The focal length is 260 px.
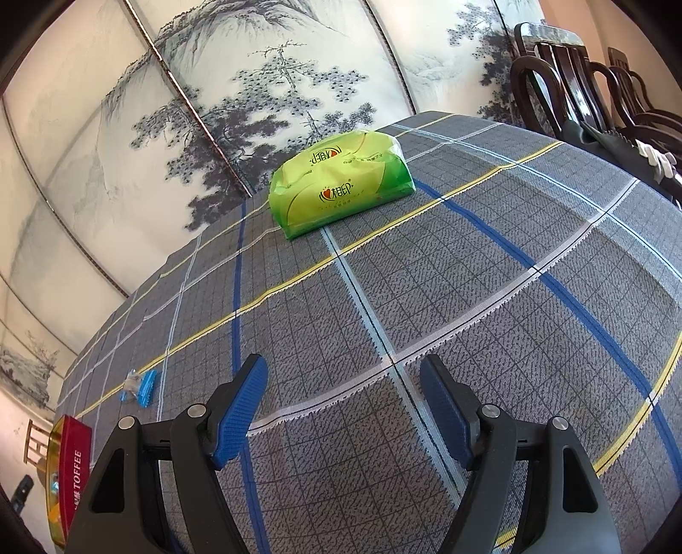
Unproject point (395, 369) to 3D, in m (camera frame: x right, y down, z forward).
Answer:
(0.028, 0.042, 0.131)

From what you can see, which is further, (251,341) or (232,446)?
(251,341)

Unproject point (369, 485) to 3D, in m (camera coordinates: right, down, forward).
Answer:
(0.012, 0.090, 0.095)

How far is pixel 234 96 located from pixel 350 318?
55.1 centimetres

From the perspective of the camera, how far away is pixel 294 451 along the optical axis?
0.12 meters

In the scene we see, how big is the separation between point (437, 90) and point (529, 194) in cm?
62.9

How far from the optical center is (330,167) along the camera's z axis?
0.739 ft

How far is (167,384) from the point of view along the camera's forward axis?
7.83 inches

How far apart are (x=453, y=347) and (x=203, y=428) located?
0.12 metres

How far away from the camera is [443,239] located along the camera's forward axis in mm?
177

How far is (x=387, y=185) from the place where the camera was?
0.22 m

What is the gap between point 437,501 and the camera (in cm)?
7.8

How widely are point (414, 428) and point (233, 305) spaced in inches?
7.54

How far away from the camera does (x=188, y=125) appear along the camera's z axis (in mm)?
413

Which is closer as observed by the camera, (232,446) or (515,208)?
(232,446)

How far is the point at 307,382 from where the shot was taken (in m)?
0.15

